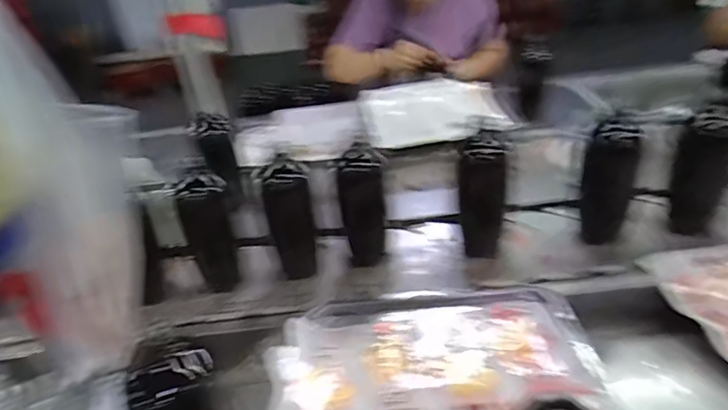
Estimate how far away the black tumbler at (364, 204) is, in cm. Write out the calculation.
Edges: (357, 141), (366, 266)
True size ≈ 18.6 cm
Size in pixels = √((366 - 357)² + (266 - 141)²) = 125 px
Focal length ≈ 480 px
Distance from the camera = focal length × true size / size in pixels = 480 × 18.6 / 125 = 71.4 cm
